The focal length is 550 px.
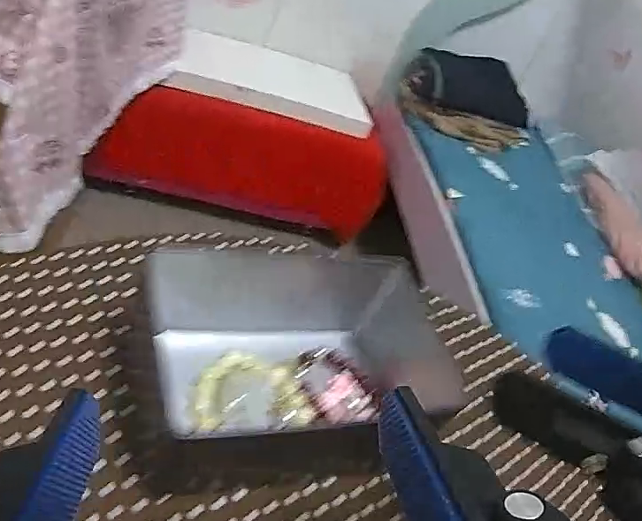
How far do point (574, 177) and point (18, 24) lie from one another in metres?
1.536

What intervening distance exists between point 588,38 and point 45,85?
1611mm

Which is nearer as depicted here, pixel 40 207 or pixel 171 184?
pixel 40 207

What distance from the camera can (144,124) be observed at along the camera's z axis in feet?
4.017

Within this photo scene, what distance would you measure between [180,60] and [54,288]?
3.586 ft

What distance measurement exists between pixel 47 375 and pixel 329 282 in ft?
0.508

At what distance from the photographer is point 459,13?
1.443 metres

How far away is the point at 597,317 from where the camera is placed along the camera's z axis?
43.19 inches

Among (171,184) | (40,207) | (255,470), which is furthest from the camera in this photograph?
(171,184)

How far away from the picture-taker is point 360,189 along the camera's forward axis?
4.718 ft

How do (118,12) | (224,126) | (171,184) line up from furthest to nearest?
(171,184) > (224,126) > (118,12)

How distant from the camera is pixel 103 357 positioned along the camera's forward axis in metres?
0.264

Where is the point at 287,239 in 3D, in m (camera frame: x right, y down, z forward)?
(-0.092, -0.058, 1.532)

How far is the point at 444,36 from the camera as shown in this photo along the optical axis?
1.487 meters

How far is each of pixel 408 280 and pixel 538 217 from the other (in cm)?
112.6

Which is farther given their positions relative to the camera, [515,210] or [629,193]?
[629,193]

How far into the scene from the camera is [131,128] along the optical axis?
1223mm

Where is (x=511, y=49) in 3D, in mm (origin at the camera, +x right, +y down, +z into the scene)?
(611, -648, 1554)

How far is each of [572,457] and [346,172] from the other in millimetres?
1298

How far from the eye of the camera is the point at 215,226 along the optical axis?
145.7cm

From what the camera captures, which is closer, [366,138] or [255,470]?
[255,470]

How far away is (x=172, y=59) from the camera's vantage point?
1.202 m

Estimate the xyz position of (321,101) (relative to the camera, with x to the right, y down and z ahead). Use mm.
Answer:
(7, -401, 1346)
